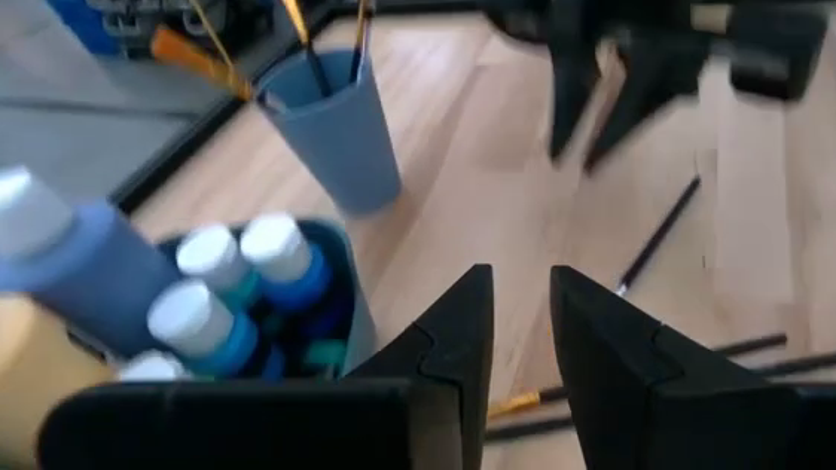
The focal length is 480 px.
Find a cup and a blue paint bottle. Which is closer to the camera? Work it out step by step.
Cup: at (332, 127), depth ≈ 31.0 cm
Blue paint bottle: at (213, 335), depth ≈ 20.5 cm
Comparison: 20.5 < 31.0
Closer to the camera: blue paint bottle
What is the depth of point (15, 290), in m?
0.18
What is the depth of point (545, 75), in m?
0.47
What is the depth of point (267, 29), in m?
3.02
